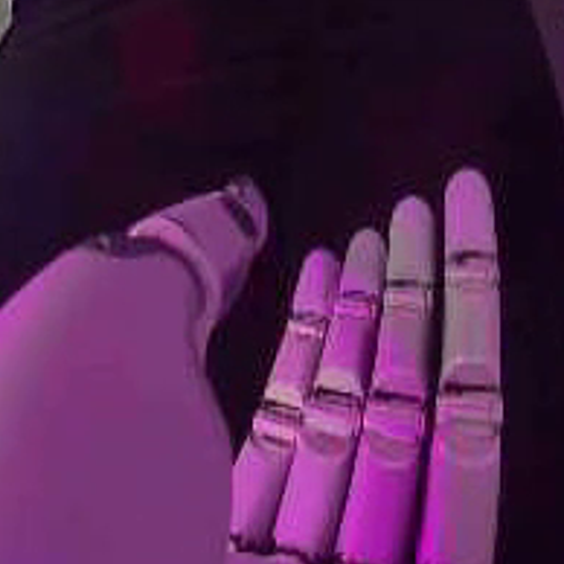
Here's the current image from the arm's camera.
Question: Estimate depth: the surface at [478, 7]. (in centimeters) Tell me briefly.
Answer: The surface at [478, 7] is at a depth of 73.7 cm.

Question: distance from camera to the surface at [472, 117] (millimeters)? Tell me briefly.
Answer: Relative to the camera, the surface at [472, 117] sits at a depth of 658 mm.

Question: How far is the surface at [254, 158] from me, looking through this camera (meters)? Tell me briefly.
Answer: The surface at [254, 158] appears at a camera distance of 0.726 m.

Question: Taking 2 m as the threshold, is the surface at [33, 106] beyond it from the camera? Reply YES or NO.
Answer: NO

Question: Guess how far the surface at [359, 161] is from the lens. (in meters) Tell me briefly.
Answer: From where the picture was taken, the surface at [359, 161] is about 0.677 m away.

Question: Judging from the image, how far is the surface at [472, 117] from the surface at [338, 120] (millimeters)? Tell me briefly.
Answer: The Euclidean distance from the surface at [472, 117] to the surface at [338, 120] measures 244 mm.

